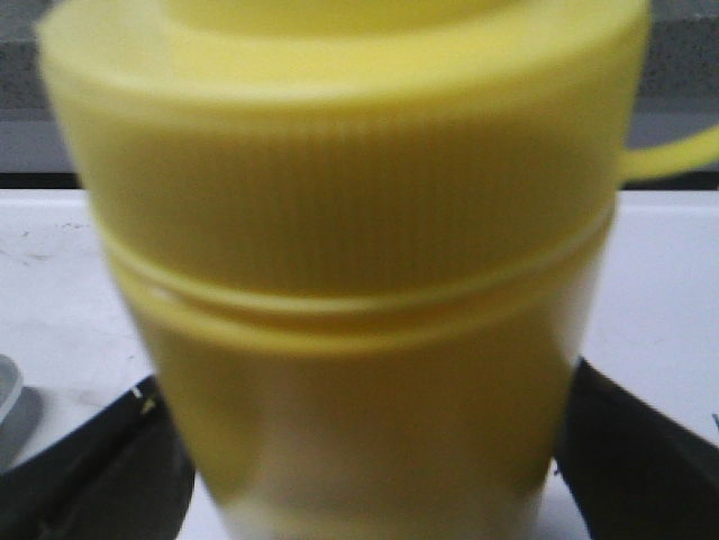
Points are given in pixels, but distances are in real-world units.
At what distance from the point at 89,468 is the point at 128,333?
0.185 m

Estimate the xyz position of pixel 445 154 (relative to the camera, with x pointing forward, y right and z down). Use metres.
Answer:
(0.102, 0.016, -0.019)

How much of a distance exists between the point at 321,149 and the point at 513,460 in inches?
2.59

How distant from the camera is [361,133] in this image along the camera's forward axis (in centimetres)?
9.5

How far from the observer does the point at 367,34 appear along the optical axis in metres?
0.143

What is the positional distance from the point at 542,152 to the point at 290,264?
60 millimetres

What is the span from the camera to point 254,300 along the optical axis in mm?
98

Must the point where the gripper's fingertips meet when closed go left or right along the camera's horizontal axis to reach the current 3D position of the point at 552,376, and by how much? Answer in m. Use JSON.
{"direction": "right", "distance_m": 0.036}

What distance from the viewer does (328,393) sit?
0.272 ft

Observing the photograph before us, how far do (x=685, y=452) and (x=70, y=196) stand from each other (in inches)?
14.27

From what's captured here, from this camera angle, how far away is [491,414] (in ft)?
0.308

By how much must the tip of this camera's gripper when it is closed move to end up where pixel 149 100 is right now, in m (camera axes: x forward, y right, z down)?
(0.001, -0.046, -0.065)

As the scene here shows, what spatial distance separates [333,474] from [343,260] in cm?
3.5

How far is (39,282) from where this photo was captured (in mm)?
286

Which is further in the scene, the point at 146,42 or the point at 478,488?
the point at 146,42

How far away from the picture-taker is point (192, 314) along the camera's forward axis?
0.332 feet

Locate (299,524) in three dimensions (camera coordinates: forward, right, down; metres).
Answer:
(0.092, -0.009, 0.044)

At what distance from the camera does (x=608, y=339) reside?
9.03 inches

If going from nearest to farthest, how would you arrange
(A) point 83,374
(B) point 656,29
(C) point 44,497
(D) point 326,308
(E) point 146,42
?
(C) point 44,497 → (D) point 326,308 → (E) point 146,42 → (A) point 83,374 → (B) point 656,29

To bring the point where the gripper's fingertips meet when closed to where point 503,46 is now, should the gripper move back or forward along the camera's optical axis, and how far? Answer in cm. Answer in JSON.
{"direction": "forward", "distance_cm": 2.1}

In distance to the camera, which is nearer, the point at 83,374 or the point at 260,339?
the point at 260,339

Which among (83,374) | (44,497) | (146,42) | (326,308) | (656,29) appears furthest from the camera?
(656,29)

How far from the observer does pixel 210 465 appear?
97mm

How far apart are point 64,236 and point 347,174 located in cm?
27.9

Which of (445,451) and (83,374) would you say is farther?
(83,374)

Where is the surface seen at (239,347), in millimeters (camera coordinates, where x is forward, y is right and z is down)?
(90, -19, 15)

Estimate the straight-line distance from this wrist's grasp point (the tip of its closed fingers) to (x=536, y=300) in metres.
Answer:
0.042
